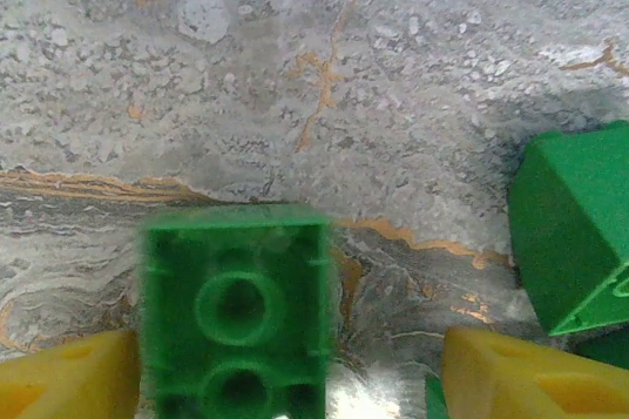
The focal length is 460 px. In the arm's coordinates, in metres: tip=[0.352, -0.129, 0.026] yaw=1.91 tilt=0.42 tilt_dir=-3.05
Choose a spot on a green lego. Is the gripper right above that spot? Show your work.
Green lego: pixel (580, 195)
Spot straight below the gripper: (289, 354)
Gap right in the picture ≈ 0.053 m
Gap up in the picture ≈ 0.032 m
Picture right, in the arm's axes = (cos(yaw), sin(yaw)) = (cos(1.91), sin(1.91)) = (-0.333, 0.943)
Picture up, in the arm's axes = (-sin(yaw), cos(yaw)) = (-0.943, -0.333)
Move = gap right × picture right + gap up × picture up = 0.053 × (-0.333, 0.943) + 0.032 × (-0.943, -0.333) = (-0.048, 0.039) m
Goal = tip + move = (0.352, -0.129) + (-0.048, 0.039) = (0.304, -0.090) m
Length of the move = √((-0.048)² + 0.039²) = 0.062 m
Lined up (within 0.02 m)? 0.062 ≥ 0.02, so no
